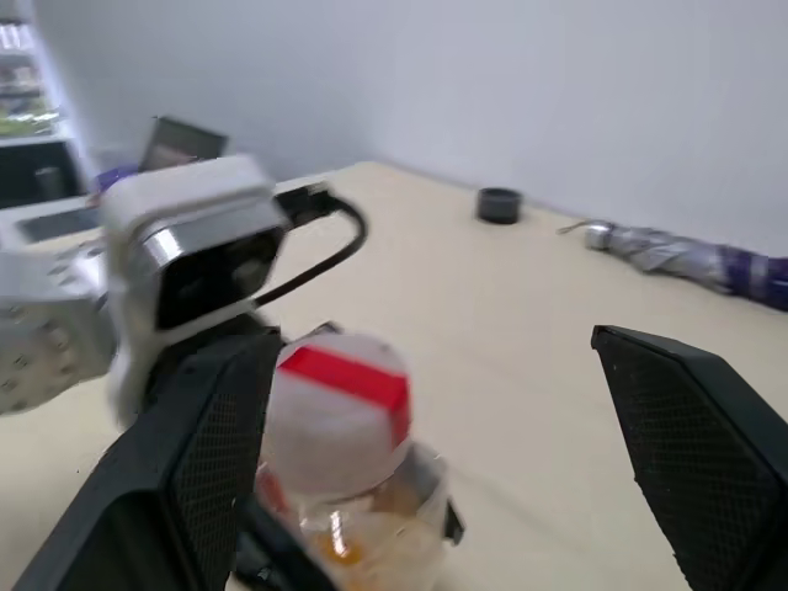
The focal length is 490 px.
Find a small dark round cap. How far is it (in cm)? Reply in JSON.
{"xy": [499, 203], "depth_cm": 65.3}
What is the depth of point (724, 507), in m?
0.065
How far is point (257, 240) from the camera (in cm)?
14.5
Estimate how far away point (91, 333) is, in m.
0.199
